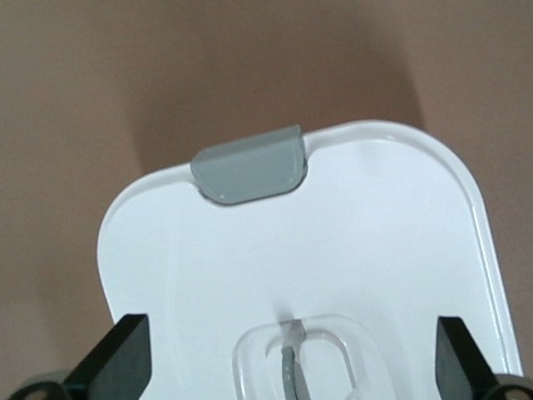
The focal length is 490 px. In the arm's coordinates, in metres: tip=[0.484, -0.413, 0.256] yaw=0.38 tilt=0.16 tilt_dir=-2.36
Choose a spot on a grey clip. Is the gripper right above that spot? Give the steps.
Grey clip: at (260, 166)
Going straight down, the gripper lands at: (333, 240)
Error right in the picture ~ -0.039 m
Error up in the picture ~ 0.043 m
Picture right, in the arm's axes = (cos(yaw), sin(yaw)) = (cos(0.38), sin(0.38)) = (0.929, 0.371)
Picture up, in the arm's axes = (-sin(yaw), cos(yaw)) = (-0.371, 0.929)
Move = error right * picture right + error up * picture up = -0.039 * (0.929, 0.371) + 0.043 * (-0.371, 0.929) = (-0.052, 0.025) m
Goal = tip + move = (0.484, -0.413) + (-0.052, 0.025) = (0.432, -0.388) m
Distance to move = sqrt((-0.052)**2 + 0.025**2) = 0.058 m
Lined up (within 0.02 m)? 0.058 >= 0.02, so no
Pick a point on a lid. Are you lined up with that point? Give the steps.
Lid: at (292, 302)
Going straight down, the gripper lands at: (333, 240)
Error right in the picture ~ -0.025 m
Error up in the picture ~ -0.038 m
Picture right, in the arm's axes = (cos(yaw), sin(yaw)) = (cos(0.38), sin(0.38)) = (0.929, 0.371)
Picture up, in the arm's axes = (-sin(yaw), cos(yaw)) = (-0.371, 0.929)
Move = error right * picture right + error up * picture up = -0.025 * (0.929, 0.371) + (-0.038) * (-0.371, 0.929) = (-0.009, -0.045) m
Goal = tip + move = (0.484, -0.413) + (-0.009, -0.045) = (0.475, -0.458) m
Distance to move = sqrt((-0.009)**2 + (-0.045)**2) = 0.046 m
Lined up (within 0.02 m)? 0.046 >= 0.02, so no
